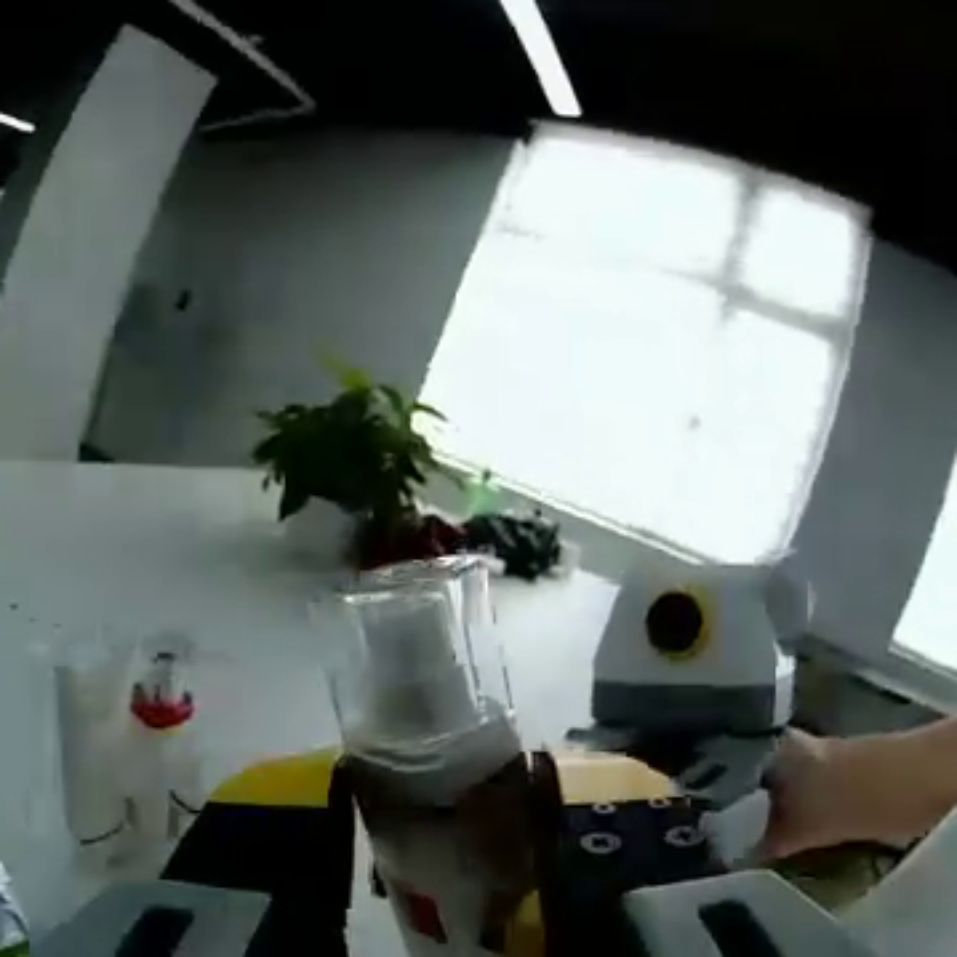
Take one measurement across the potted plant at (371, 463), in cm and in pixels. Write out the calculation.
Actual size: about 31.6 cm
Edges: (266, 474), (433, 458)
Apparent size = sqrt((433 - 266)^2 + (474 - 458)^2) = 168 px
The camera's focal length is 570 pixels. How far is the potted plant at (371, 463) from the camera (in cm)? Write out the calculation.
Distance from the camera = focal length * actual size / apparent size = 570 * 31.6 / 168 = 107.2 cm
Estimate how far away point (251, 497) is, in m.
1.376
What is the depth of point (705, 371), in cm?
204.9
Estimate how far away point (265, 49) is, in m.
2.156
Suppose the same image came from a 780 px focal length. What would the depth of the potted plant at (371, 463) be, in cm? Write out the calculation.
Distance from the camera = focal length * actual size / apparent size = 780 * 31.6 / 168 = 146.7 cm
